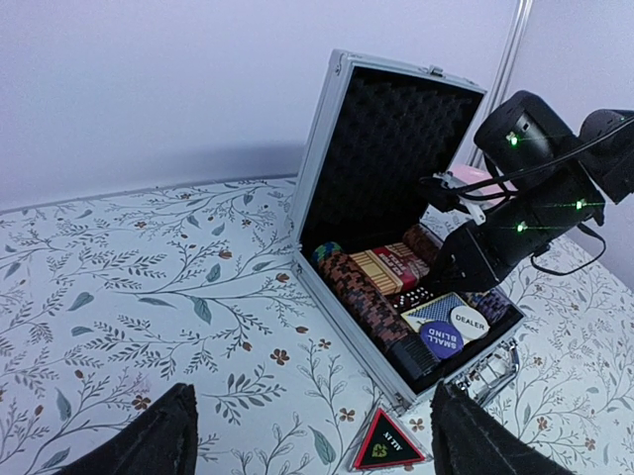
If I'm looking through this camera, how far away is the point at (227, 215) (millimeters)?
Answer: 453 millimeters
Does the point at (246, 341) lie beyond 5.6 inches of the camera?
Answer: yes
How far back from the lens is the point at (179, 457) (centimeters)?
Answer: 7.8 centimeters
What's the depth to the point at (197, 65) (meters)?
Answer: 0.431 meters
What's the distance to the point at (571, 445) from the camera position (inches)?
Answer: 8.9 inches
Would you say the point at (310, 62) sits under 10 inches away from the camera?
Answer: no
